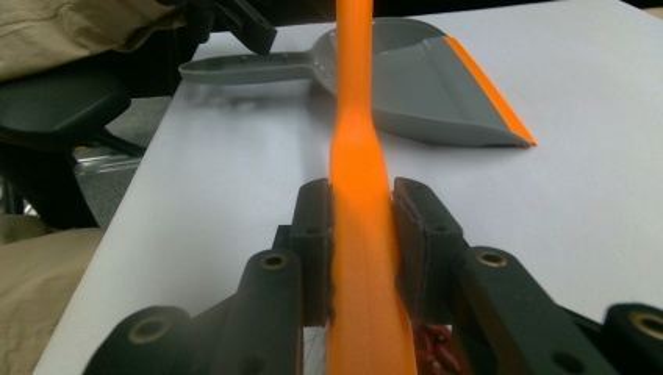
Pick the nearer of the point at (240, 232) and the pan at pixel (422, 86).
Answer:
The point at (240, 232).
So how far away from us is the point at (594, 302) in this picture?
Answer:
About 0.152 meters.
quick q: the point at (401, 83) under 0.7 meters from the cam? (yes/no)
Answer:
Yes.
what depth is the point at (538, 317) at
Answer:
About 0.054 meters.
Along the viewing direction, how far away is the point at (230, 185)?
Answer:
About 0.225 meters.
Roughly how far is the point at (538, 317) from the pan at pixel (422, 86) in the actual scene?
Answer:
About 0.261 meters.
distance the point at (502, 175) and the point at (230, 185)
Answer:
About 0.175 meters.
Looking at this photo, is the point at (71, 57) or the point at (502, 175) farther from where the picture was taken?
Answer:
The point at (71, 57).
